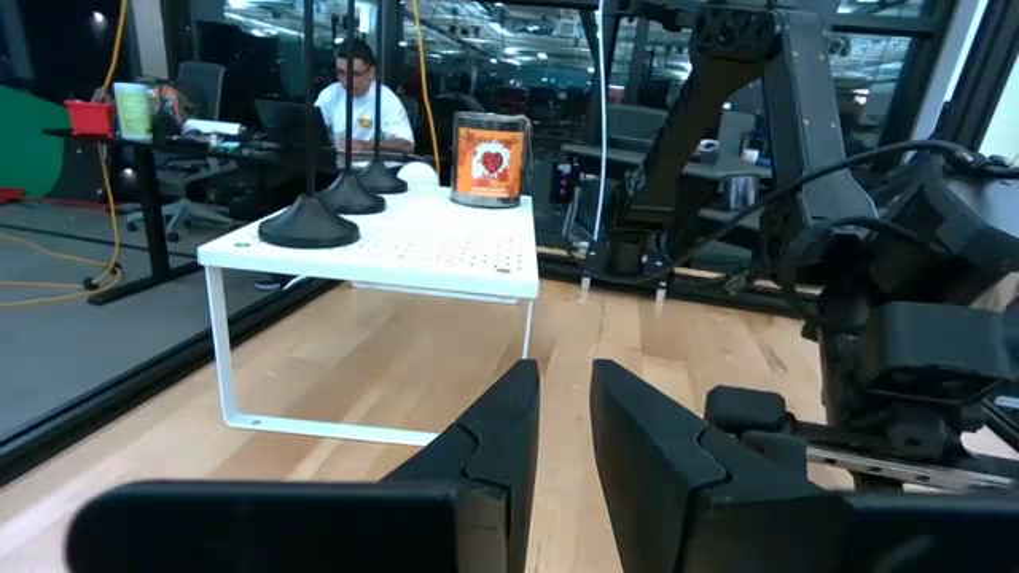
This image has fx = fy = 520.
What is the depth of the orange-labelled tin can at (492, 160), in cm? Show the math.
Actual span ≈ 7.5 cm
Edges: (453, 158), (526, 162)
Span in pixels = √((526 - 453)² + (162 - 158)²) = 73 px
Depth = focal length × actual span / span in pixels = 520 × 7.5 / 73 = 53.4 cm
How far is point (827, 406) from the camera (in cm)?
29.5
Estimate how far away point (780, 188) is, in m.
0.369
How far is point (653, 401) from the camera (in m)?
0.083
